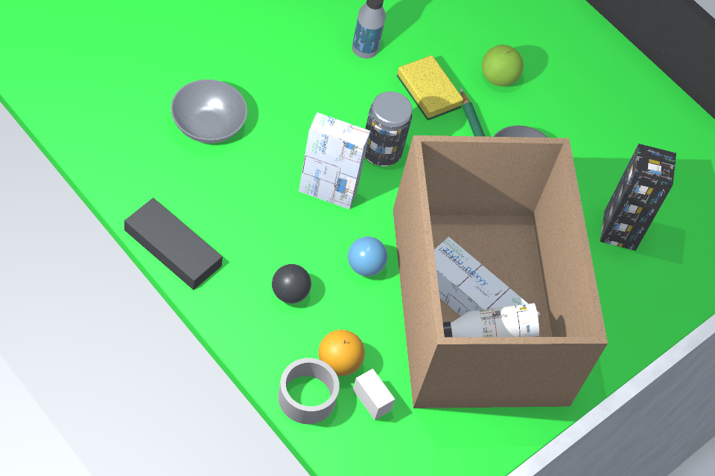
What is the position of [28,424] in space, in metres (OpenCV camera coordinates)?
(-0.684, 0.388, 2.929)

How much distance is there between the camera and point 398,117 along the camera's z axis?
2.396 m

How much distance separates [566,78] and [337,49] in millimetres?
438

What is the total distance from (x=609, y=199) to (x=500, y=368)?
515 mm

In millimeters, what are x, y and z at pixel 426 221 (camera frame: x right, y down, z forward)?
(107, -26, 2183)

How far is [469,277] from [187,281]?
18.26 inches

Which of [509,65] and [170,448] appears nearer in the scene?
[509,65]

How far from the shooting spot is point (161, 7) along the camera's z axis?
8.621 ft

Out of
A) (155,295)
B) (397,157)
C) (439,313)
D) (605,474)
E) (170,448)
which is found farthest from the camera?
(155,295)

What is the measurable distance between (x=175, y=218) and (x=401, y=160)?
43.0 centimetres

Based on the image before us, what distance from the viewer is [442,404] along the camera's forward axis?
224.9 centimetres

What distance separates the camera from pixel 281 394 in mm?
2196

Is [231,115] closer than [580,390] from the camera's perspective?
No

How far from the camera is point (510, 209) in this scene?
8.065 feet

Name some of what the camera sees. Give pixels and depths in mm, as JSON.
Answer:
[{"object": "bottle", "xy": [369, 29], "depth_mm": 2557}, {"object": "box", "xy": [334, 160], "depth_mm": 2340}]

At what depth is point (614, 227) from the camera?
242.9 centimetres

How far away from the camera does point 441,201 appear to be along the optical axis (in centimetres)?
242.2

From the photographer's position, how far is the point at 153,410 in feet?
9.783
